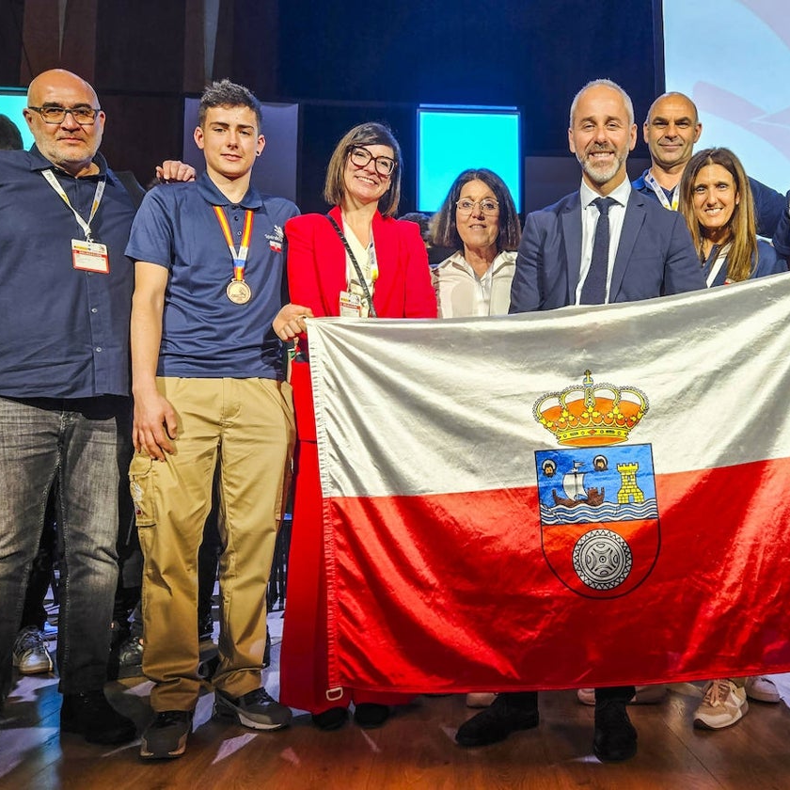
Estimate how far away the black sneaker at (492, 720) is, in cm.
219.5
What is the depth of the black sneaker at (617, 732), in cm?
206.4
